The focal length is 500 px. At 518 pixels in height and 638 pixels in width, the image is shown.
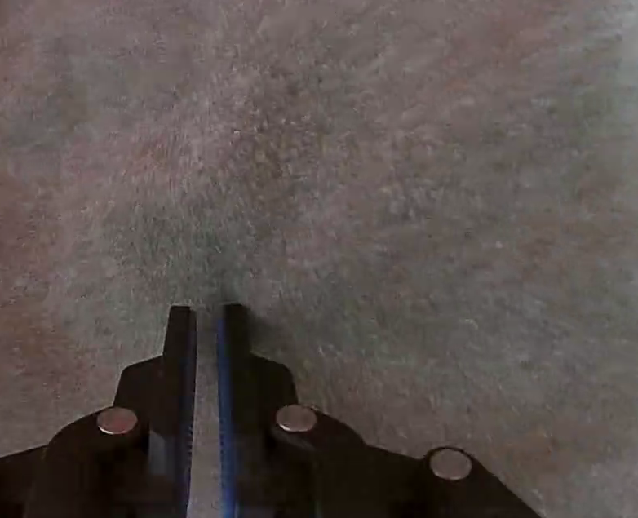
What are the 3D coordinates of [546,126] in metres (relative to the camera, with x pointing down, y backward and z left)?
(-0.030, -0.114, -0.058)

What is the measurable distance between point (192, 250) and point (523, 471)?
0.354 ft

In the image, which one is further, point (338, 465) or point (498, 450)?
point (498, 450)

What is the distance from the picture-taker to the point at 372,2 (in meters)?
0.12

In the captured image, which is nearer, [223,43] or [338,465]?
[338,465]

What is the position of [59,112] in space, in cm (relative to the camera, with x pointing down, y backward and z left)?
(-5.0, -15.0, 8.8)

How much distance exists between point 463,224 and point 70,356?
11.6 cm

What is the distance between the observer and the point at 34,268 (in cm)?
14.3

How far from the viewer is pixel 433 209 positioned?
122mm

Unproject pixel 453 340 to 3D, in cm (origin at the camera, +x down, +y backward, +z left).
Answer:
(2.0, -12.0, -3.3)

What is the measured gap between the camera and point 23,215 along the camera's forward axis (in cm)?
14.7

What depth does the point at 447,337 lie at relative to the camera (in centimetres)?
12.0

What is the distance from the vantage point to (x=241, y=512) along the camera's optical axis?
75mm

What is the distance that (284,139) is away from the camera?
0.433ft

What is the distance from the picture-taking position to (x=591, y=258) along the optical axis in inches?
4.39

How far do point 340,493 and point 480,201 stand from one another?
7.8 centimetres

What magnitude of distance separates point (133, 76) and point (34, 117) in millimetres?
41

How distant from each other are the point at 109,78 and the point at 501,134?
0.12 metres

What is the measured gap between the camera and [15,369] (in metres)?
0.13

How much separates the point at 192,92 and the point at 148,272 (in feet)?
0.18
